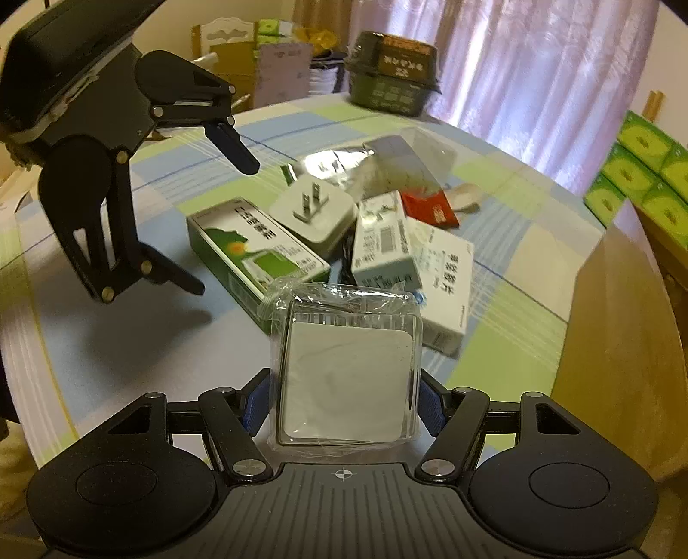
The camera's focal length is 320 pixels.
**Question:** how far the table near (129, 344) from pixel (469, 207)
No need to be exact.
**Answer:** The distance is about 38cm.

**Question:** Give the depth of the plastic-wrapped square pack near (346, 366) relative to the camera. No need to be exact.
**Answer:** I'd say 12cm.

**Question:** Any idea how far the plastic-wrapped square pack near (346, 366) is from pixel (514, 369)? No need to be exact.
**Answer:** Just about 17cm.

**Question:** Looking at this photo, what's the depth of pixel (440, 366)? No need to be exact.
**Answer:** Pixel (440, 366) sits about 21cm away.

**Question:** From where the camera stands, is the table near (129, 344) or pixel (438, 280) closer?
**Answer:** the table near (129, 344)

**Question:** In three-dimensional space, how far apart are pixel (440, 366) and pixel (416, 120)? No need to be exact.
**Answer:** Roughly 56cm.

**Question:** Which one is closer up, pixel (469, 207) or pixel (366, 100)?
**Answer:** The closer one is pixel (469, 207).

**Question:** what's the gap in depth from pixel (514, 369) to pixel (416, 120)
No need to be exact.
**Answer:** I'd say 37cm.

